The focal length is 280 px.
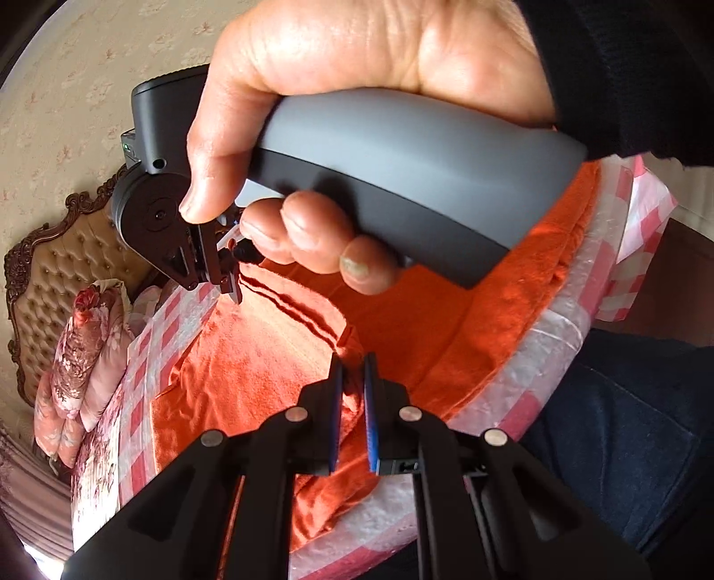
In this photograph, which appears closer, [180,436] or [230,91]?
[230,91]

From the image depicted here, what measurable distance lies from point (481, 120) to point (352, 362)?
101 millimetres

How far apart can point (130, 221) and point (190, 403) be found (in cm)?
16.3

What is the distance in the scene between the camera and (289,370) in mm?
164

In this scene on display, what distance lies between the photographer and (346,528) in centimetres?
9.6

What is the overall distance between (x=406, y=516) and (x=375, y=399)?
6.4 cm

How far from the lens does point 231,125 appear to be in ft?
0.183

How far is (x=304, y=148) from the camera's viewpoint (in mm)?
61

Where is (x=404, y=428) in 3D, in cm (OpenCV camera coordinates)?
(1.4, 3.9, 7.2)

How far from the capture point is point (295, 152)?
64mm

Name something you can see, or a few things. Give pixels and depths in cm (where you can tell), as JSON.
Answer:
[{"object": "tufted headboard", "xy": [58, 268]}, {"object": "pants", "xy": [277, 357], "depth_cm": 17.4}]

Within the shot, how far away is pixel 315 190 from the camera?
0.067 meters

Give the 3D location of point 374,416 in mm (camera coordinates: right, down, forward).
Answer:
(6, 38, 78)

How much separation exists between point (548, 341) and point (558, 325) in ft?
0.034

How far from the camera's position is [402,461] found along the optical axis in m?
0.064

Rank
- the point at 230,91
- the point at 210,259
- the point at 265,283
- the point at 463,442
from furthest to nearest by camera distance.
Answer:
the point at 265,283
the point at 210,259
the point at 463,442
the point at 230,91

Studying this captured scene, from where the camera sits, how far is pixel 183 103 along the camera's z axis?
0.063m

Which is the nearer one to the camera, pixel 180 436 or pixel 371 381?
pixel 371 381
